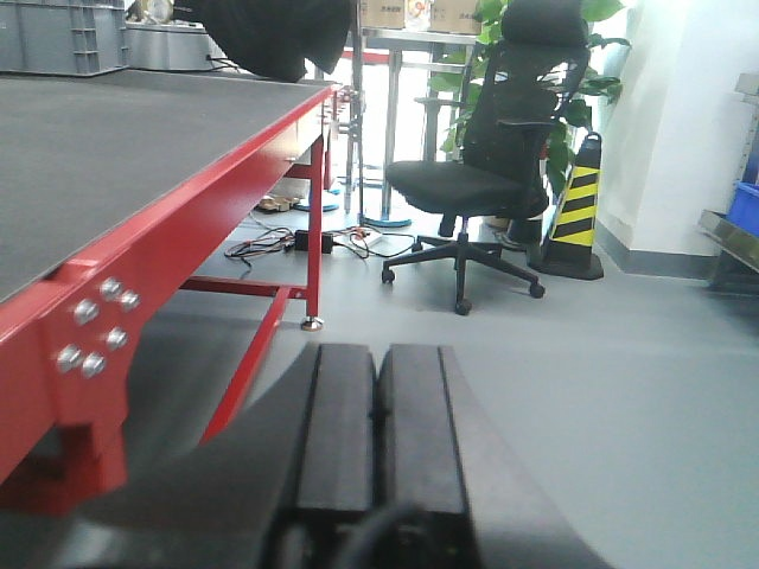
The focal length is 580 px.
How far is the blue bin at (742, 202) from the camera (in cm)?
217.8
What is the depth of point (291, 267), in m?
2.46
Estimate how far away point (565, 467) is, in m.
1.40
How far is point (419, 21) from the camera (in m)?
2.80
